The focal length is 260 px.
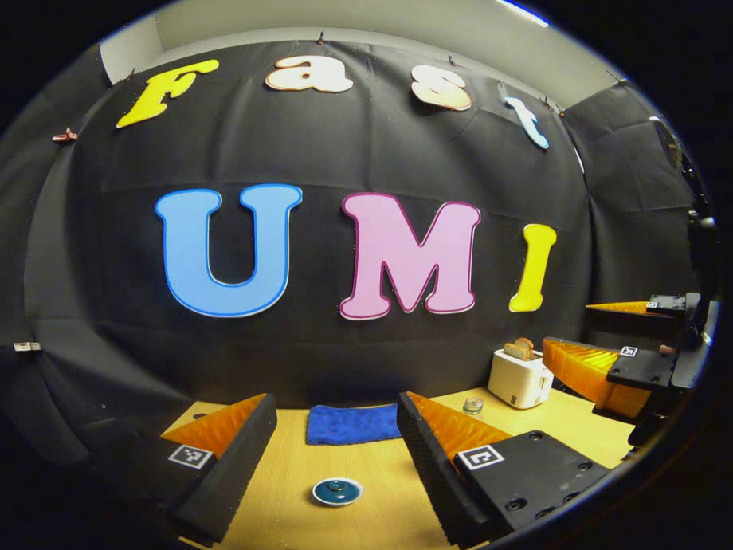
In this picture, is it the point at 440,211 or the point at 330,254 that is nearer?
the point at 330,254

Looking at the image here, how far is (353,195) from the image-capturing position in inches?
20.93

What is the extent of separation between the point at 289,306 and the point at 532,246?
71.3cm

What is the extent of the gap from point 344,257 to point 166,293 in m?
0.42

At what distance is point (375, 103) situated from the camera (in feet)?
1.82

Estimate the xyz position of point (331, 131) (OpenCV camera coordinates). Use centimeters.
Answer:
(-7.4, -40.0, 52.5)

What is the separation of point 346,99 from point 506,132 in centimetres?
54.7

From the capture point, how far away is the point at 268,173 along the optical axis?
485 mm

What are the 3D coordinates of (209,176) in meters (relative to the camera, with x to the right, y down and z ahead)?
(-0.340, -0.256, 0.445)

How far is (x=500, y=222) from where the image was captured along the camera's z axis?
0.62 meters

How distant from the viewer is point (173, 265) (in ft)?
1.39

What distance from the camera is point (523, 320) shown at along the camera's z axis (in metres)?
0.68

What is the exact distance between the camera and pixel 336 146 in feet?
1.73

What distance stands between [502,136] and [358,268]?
704 mm

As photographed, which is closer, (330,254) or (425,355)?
(330,254)

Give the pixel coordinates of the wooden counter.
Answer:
[381, 516]

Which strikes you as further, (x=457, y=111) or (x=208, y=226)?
(x=457, y=111)

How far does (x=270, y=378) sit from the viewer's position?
1.802 ft
